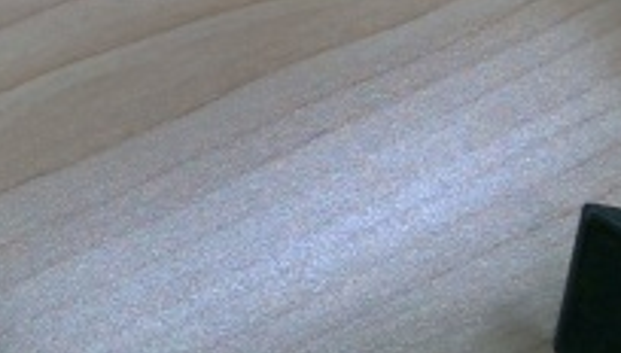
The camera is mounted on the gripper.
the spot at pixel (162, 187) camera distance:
10.6 centimetres
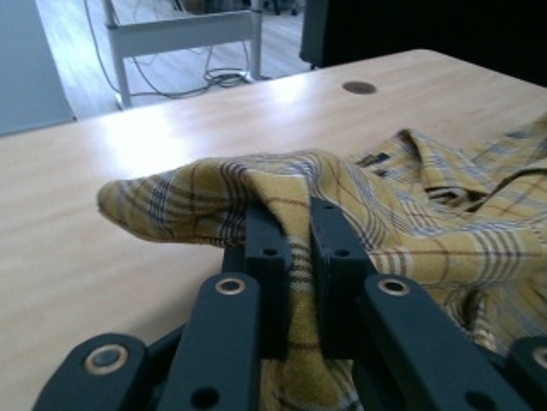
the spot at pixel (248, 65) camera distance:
212.9 centimetres
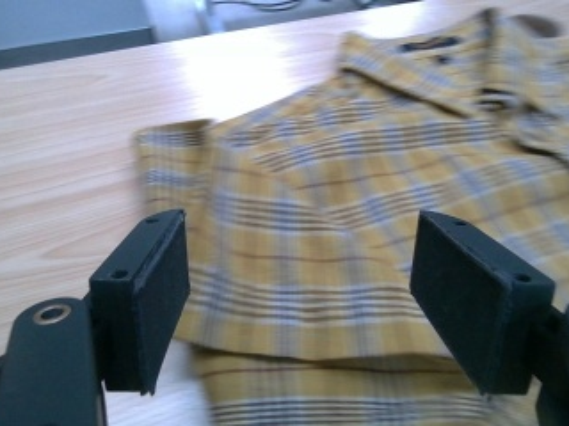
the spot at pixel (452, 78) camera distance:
29.9 centimetres
